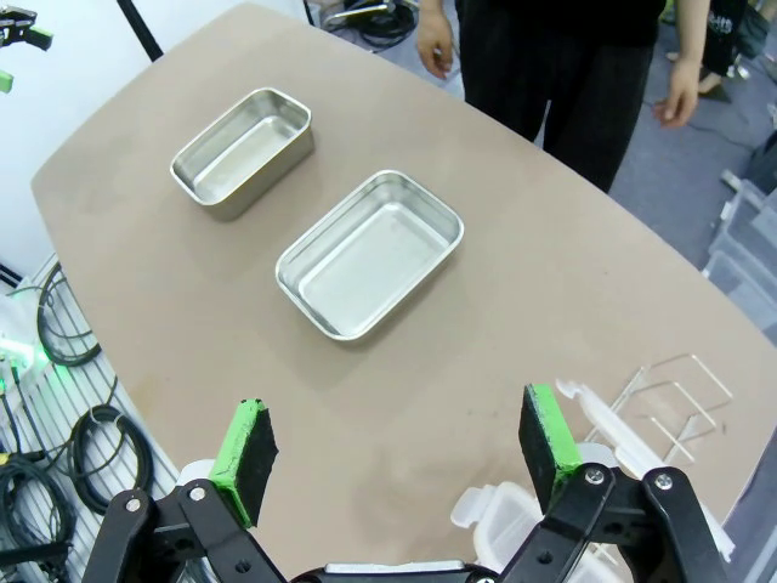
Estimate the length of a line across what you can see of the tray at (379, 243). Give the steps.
Real span ~ 12.4 cm
Edges: (330, 210), (407, 293)
Span in pixels = sqrt((407 - 330)**2 + (293 - 210)**2) = 113 px
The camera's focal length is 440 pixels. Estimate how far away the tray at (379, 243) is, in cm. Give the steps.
Depth = focal length * real span / span in pixels = 440 * 12.4 / 113 = 48.3 cm
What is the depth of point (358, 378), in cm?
46.0
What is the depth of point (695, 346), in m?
0.429
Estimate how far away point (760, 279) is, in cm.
122.3
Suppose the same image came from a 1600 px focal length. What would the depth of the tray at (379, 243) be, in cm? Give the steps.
Depth = focal length * real span / span in pixels = 1600 * 12.4 / 113 = 175.6 cm
